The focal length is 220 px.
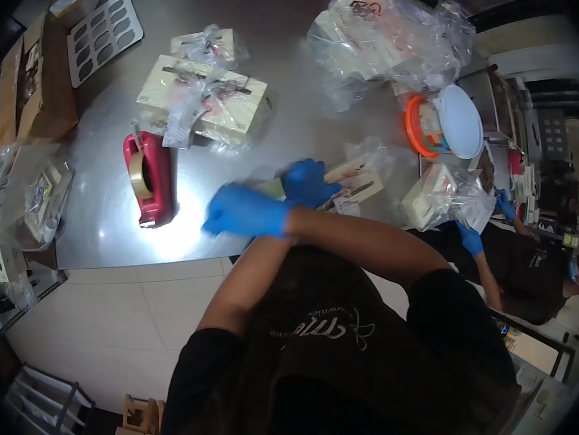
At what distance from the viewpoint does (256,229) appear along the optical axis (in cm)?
28.8

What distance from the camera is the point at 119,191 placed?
428 millimetres

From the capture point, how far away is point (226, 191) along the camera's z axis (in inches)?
11.87

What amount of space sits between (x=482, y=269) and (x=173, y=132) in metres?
1.06

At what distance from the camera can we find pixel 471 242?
0.67 m

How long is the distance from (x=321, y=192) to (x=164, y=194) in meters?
0.34

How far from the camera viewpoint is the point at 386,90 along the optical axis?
22.39 inches

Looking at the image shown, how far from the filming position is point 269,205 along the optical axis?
27.7 centimetres

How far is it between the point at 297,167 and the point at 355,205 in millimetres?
166

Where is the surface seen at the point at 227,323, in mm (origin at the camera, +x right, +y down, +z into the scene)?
(-93, 160, 299)

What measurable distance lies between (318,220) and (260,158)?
0.965ft

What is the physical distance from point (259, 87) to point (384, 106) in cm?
44.4

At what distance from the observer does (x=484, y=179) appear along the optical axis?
2.372 ft

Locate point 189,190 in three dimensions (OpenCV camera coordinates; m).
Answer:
(-0.231, -0.061, 0.476)

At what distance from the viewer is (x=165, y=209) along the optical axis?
0.43m

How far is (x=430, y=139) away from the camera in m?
0.55

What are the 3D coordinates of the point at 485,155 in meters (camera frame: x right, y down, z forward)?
(1.002, -0.314, 0.761)

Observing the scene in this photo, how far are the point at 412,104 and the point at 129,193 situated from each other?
2.846ft
